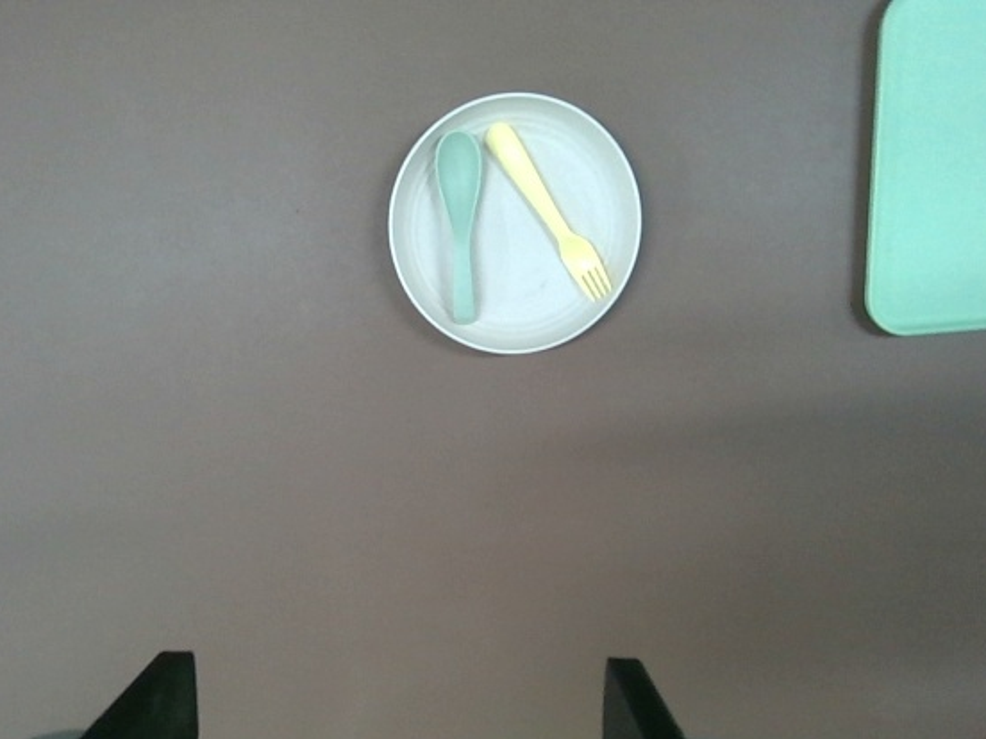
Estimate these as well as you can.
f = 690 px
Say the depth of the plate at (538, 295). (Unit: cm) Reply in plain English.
Roughly 57.9 cm from the viewpoint.

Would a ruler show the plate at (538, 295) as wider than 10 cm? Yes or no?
Yes.

